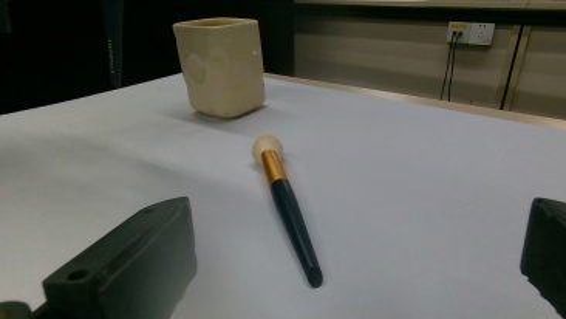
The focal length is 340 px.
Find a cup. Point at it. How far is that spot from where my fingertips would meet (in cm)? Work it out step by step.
Where the fingertips would meet: pixel (353, 205), depth ≈ 11.2 cm
Cup: pixel (220, 48), depth ≈ 37.5 cm
Forward = object depth - fingertip depth = 37.5 - 11.2 = 26.3 cm
Right of the fingertips ≈ -12.8 cm
Down from the fingertips ≈ -15.9 cm
Distance = √(forward² + right² + down²) = √(26.3² + (-12.8)² + (-15.9)²) = 33.3 cm
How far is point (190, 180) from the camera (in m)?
0.30
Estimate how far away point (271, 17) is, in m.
1.28
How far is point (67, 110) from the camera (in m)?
0.47
